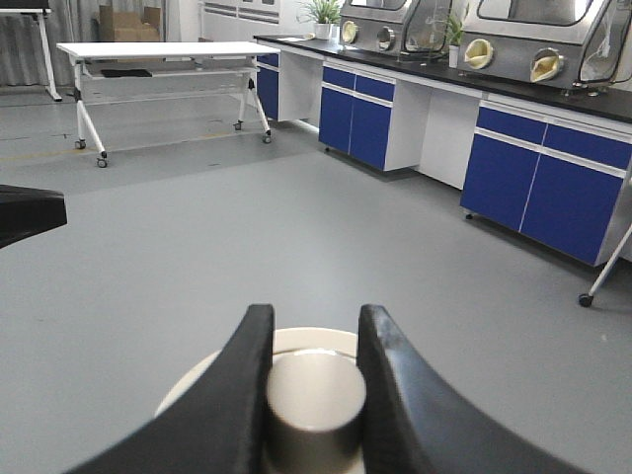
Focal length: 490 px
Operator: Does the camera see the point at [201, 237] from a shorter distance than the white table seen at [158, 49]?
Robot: Yes
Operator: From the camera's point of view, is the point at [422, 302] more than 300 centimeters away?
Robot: No
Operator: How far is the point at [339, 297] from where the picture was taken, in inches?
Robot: 79.1 inches
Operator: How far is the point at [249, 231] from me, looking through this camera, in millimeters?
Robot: 2514 millimeters
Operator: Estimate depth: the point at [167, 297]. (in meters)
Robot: 1.952 meters
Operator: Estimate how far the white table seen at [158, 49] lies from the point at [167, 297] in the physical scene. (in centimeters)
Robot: 216.8 centimeters
